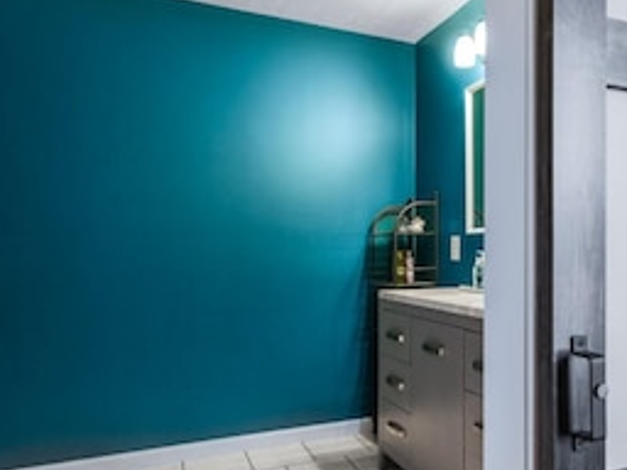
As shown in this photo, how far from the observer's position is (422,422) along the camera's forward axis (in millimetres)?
2319

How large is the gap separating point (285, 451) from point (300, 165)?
5.47 feet

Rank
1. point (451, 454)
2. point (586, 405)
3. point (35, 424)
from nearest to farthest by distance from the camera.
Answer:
1. point (586, 405)
2. point (451, 454)
3. point (35, 424)

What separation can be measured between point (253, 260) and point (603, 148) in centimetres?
265

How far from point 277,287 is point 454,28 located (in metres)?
1.80

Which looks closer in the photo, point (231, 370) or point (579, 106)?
point (579, 106)

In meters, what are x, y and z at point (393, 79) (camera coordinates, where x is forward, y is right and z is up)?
(3.47, 0.56, 0.98)

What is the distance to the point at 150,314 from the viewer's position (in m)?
3.11

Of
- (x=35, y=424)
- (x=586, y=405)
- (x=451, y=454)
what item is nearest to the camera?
(x=586, y=405)

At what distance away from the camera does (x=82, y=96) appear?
3.04m

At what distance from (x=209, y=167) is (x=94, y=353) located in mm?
1138

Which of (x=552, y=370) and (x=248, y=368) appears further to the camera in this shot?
(x=248, y=368)

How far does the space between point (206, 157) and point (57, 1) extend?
988 millimetres

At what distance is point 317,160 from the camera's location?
3.33 metres

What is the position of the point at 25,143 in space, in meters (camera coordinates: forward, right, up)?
(2.98, -1.32, 0.43)

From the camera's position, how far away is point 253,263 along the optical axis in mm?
3242

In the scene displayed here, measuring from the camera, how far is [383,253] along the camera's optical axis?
3428mm

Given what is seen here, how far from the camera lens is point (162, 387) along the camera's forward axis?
10.1ft

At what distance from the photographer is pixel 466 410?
192 cm

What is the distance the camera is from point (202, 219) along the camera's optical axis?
10.4 feet

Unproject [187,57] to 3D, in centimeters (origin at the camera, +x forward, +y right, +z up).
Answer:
(317, -62, 94)

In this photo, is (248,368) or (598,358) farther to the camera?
(248,368)

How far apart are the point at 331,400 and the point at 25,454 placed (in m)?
1.54
